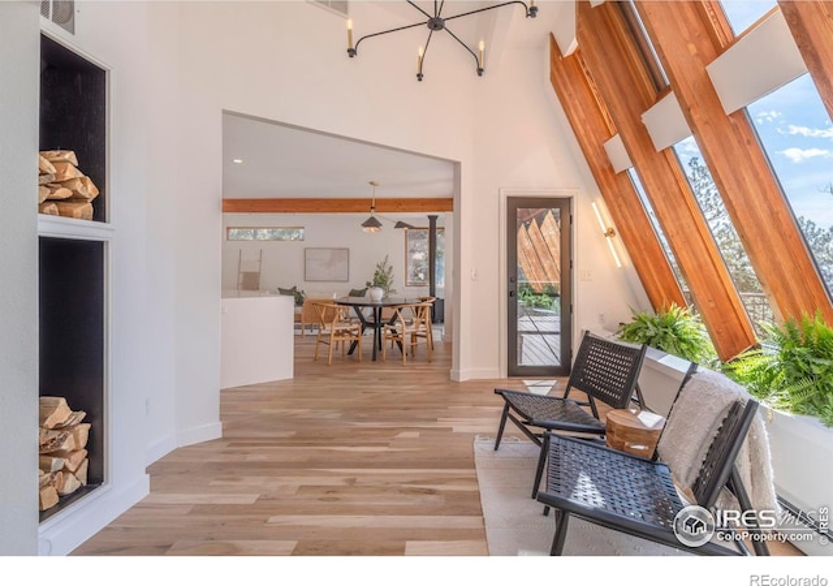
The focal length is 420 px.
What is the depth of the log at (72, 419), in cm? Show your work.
Opposite edges: (54, 426), (86, 416)
True span ≈ 15.8 cm
Span in pixels = √((86 - 54)² + (426 - 416)²) = 34 px
Depth = focal length × true span / span in pixels = 420 × 15.8 / 34 = 195.2 cm
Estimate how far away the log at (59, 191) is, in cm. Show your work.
Opposite edges: (48, 191), (73, 193)
True span ≈ 11.1 cm
Span in pixels = √((73 - 48)² + (193 - 191)²) = 25 px
Depth = focal length × true span / span in pixels = 420 × 11.1 / 25 = 186.5 cm
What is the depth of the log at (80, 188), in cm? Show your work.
Opposite edges: (73, 178), (92, 201)
True span ≈ 13.8 cm
Span in pixels = √((92 - 73)² + (201 - 178)²) = 30 px
Depth = focal length × true span / span in pixels = 420 × 13.8 / 30 = 193.2 cm
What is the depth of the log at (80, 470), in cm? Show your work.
Opposite edges: (85, 458), (83, 485)
True span ≈ 13.4 cm
Span in pixels = √((85 - 83)² + (485 - 458)²) = 27 px
Depth = focal length × true span / span in pixels = 420 × 13.4 / 27 = 208.4 cm
